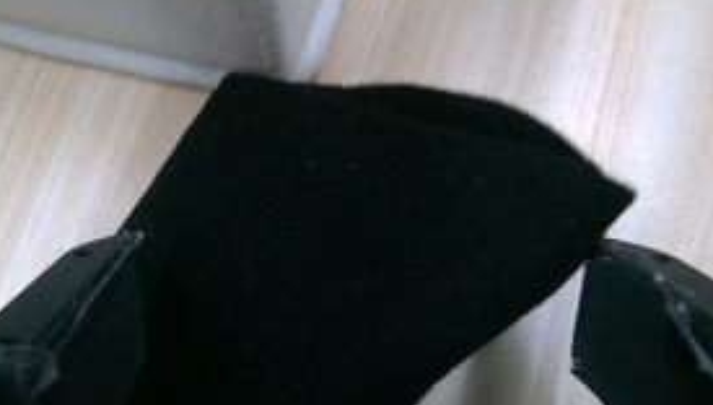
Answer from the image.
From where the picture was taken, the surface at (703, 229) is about 136 millimetres away.
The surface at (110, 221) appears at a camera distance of 136 millimetres.
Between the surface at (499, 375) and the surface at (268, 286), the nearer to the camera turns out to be the surface at (268, 286).
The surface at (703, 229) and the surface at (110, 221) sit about 141 millimetres from each other.
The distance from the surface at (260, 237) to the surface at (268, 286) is 10 millimetres.
